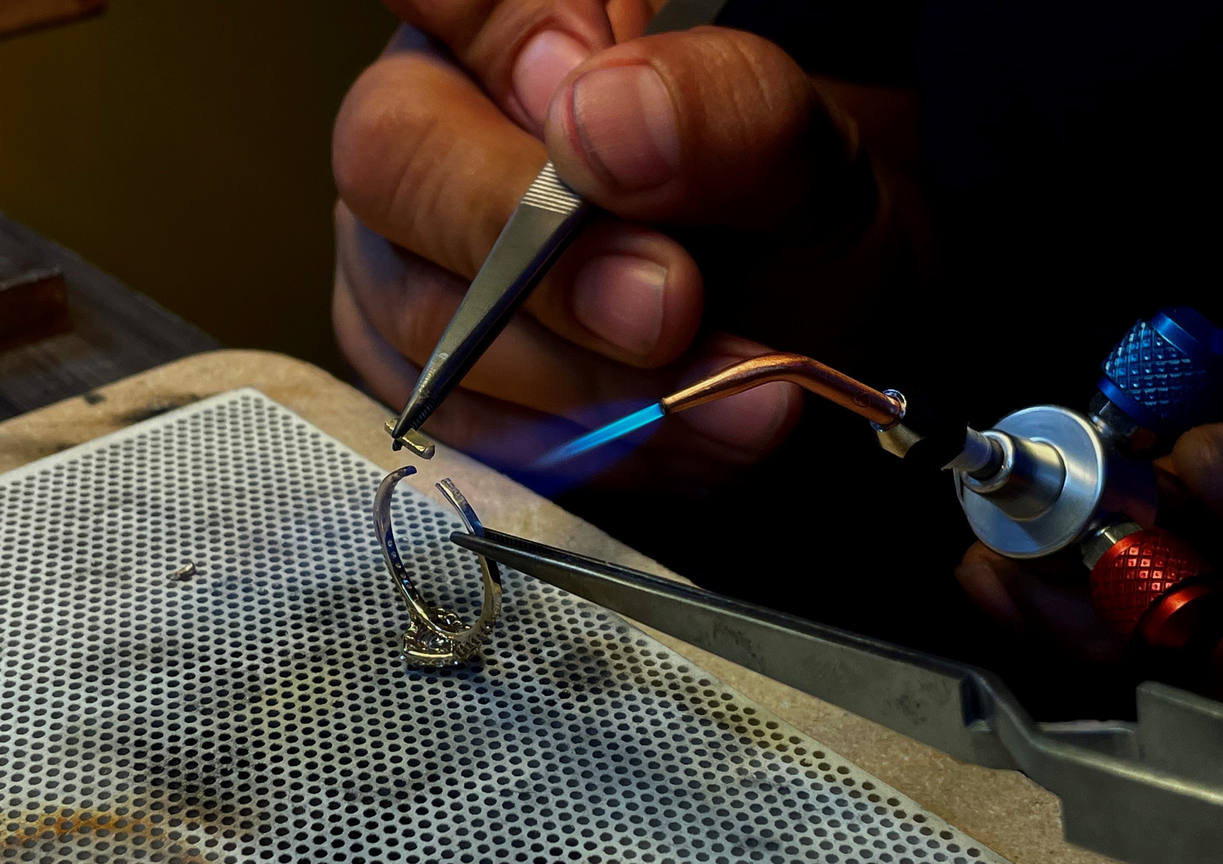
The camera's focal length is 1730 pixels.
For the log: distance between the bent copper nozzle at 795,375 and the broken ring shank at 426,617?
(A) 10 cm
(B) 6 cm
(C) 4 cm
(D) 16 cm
(B)
